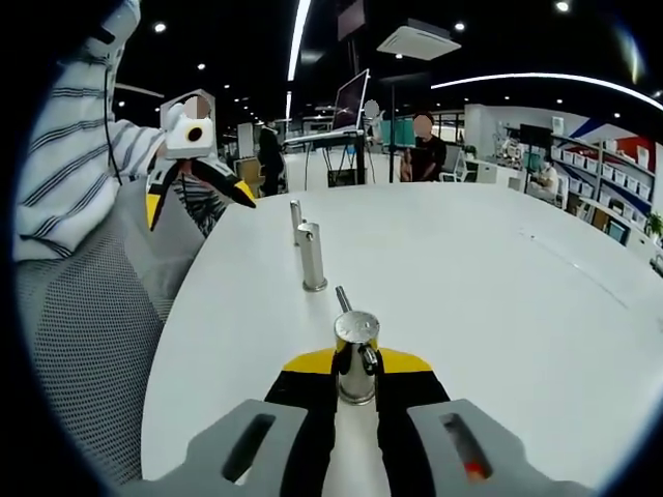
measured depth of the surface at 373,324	4 in.
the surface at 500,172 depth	102 in.
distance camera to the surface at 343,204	19 in.
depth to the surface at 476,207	18 in.
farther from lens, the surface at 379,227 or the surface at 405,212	The surface at 405,212.
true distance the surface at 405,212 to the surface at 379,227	4 in.
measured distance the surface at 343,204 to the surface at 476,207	13 in.
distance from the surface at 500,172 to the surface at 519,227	127 in.
